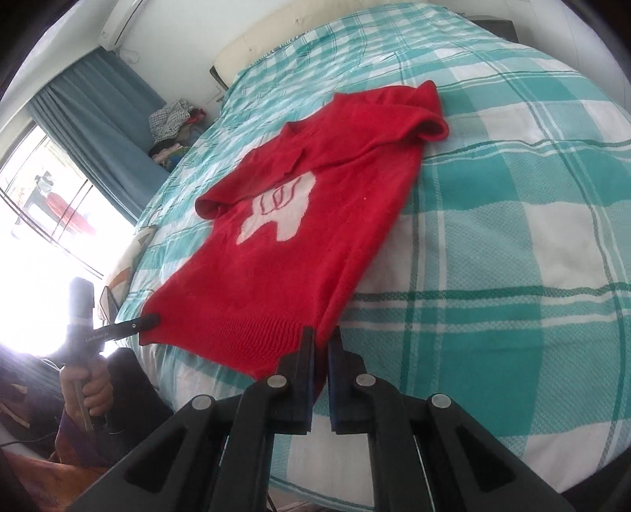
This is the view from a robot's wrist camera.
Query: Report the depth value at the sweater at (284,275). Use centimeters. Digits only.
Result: 22.5
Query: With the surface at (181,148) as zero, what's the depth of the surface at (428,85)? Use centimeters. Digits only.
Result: -157.1
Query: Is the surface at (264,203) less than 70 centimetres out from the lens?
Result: Yes
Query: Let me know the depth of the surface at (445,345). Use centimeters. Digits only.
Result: 13.4
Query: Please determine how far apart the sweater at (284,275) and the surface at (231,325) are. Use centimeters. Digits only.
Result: 6.7
